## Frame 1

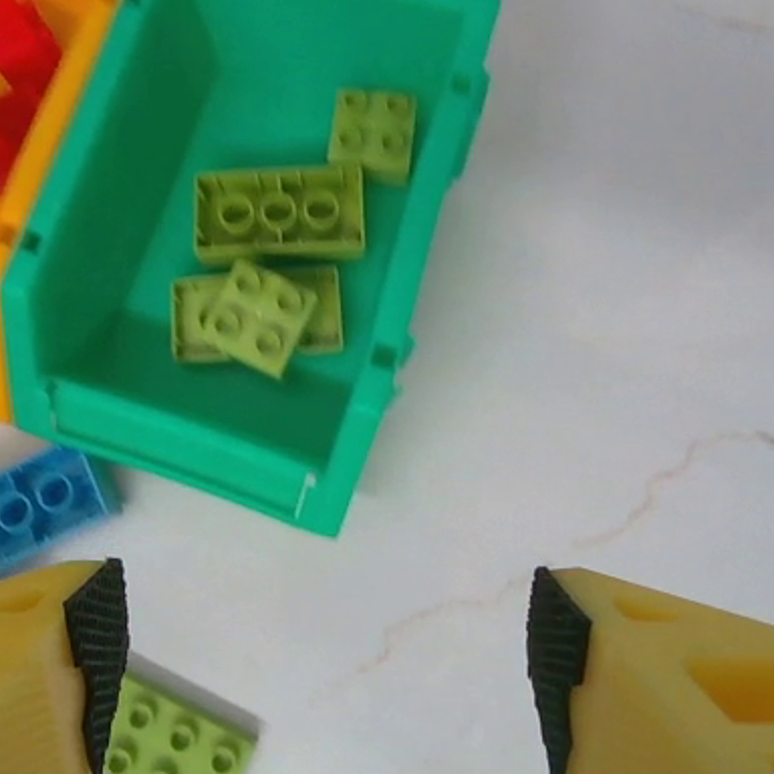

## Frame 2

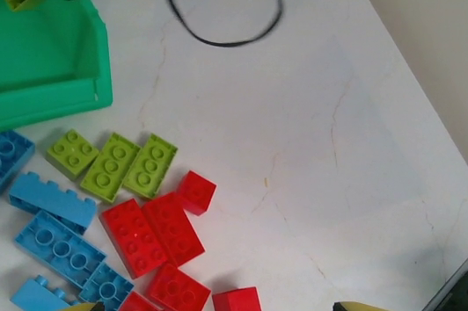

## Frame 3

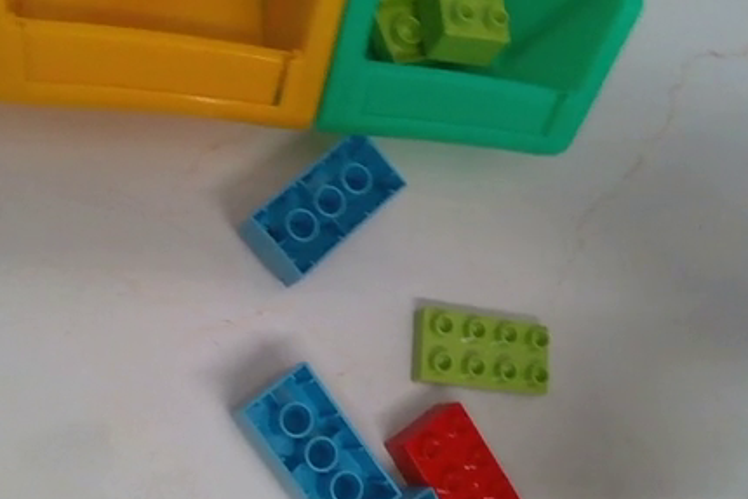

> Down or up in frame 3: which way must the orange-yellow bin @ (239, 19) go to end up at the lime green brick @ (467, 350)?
Down
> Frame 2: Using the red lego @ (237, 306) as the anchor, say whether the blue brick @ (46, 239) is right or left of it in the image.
Left
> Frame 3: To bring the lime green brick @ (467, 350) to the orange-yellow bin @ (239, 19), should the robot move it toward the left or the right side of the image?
Left
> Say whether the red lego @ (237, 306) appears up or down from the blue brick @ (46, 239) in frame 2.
Down
